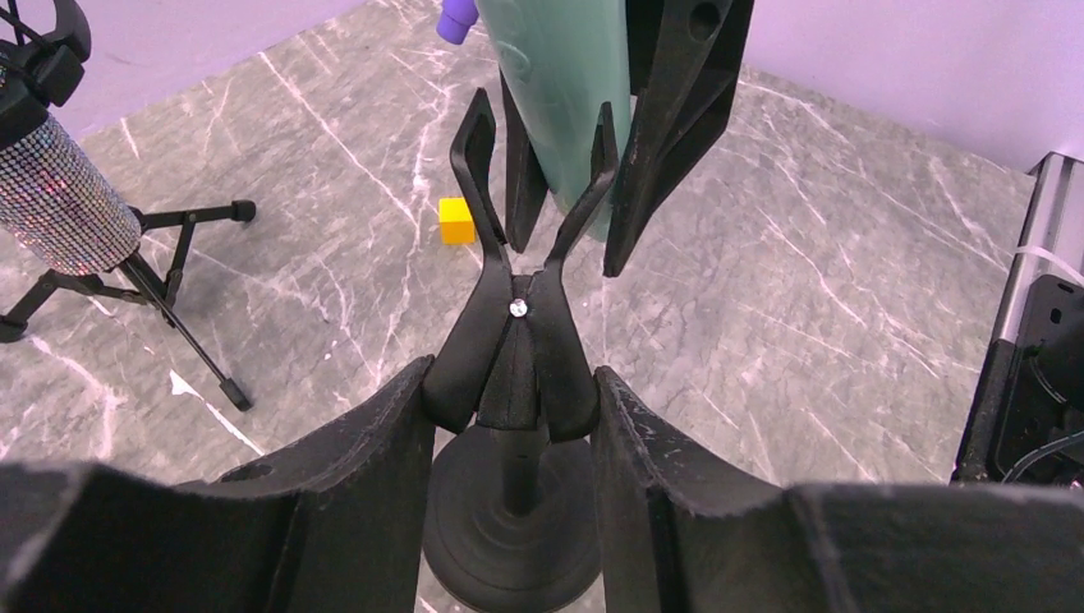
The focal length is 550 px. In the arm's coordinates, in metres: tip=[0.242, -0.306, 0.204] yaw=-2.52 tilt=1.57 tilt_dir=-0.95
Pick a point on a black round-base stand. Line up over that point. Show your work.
Black round-base stand: pixel (509, 543)
Where the gripper would land: (518, 374)
Gap right in the image ≈ -0.003 m
Gap up in the image ≈ 0.006 m (as if seen from straight overhead; perspective puts the point's pixel below the landing spot)
Image right, in the arm's axes = (cos(yaw), sin(yaw)) = (cos(-2.52), sin(-2.52)) = (-0.813, -0.582)
Image up, in the arm's axes = (-sin(yaw), cos(yaw)) = (0.582, -0.813)
Move = gap right · image right + gap up · image up = -0.003 · (-0.813, -0.582) + 0.006 · (0.582, -0.813) = (0.006, -0.003) m
Goal = tip + move = (0.242, -0.306) + (0.006, -0.003) = (0.248, -0.309) m
Distance to move = √(0.006² + (-0.003)²) = 0.007 m
Lined up before moving (within 0.02 m)? 0.007 < 0.02, so yes
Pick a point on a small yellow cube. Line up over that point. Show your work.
Small yellow cube: pixel (453, 213)
Where the gripper would land: (518, 374)
Gap right in the image ≈ -0.056 m
Gap up in the image ≈ 0.234 m
Image right, in the arm's axes = (cos(yaw), sin(yaw)) = (cos(-2.52), sin(-2.52)) = (-0.813, -0.582)
Image up, in the arm's axes = (-sin(yaw), cos(yaw)) = (0.582, -0.813)
Move = gap right · image right + gap up · image up = -0.056 · (-0.813, -0.582) + 0.234 · (0.582, -0.813) = (0.182, -0.158) m
Goal = tip + move = (0.242, -0.306) + (0.182, -0.158) = (0.424, -0.464) m
Distance to move = √(0.182² + (-0.158)²) = 0.241 m
Lined up before moving (within 0.02 m)? 0.241 ≥ 0.02, so no
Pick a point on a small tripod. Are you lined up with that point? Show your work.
Small tripod: pixel (156, 290)
Where the gripper would land: (518, 374)
Gap right in the image ≈ -0.225 m
Gap up in the image ≈ 0.137 m
Image right, in the arm's axes = (cos(yaw), sin(yaw)) = (cos(-2.52), sin(-2.52)) = (-0.813, -0.582)
Image up, in the arm's axes = (-sin(yaw), cos(yaw)) = (0.582, -0.813)
Move = gap right · image right + gap up · image up = -0.225 · (-0.813, -0.582) + 0.137 · (0.582, -0.813) = (0.263, 0.020) m
Goal = tip + move = (0.242, -0.306) + (0.263, 0.020) = (0.505, -0.286) m
Distance to move = √(0.263² + 0.020²) = 0.264 m
Lined up (within 0.02 m)? 0.264 ≥ 0.02, so no
